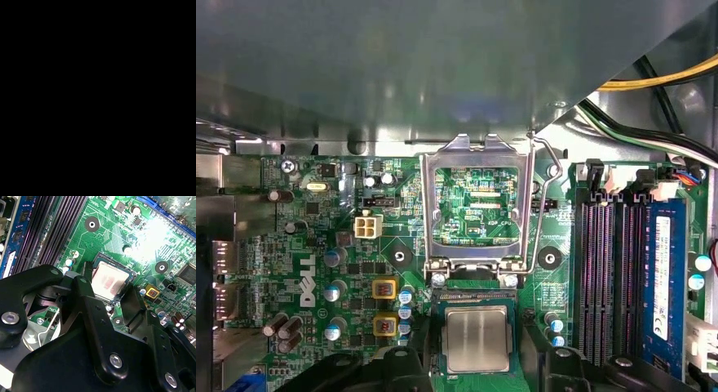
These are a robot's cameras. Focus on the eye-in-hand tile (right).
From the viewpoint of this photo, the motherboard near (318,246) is 16.2 cm away.
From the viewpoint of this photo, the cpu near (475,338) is 15.4 cm away.
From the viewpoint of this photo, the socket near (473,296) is 15.8 cm away.
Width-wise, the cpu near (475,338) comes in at 3.3 cm.
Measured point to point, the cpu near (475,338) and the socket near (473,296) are 1.9 cm apart.
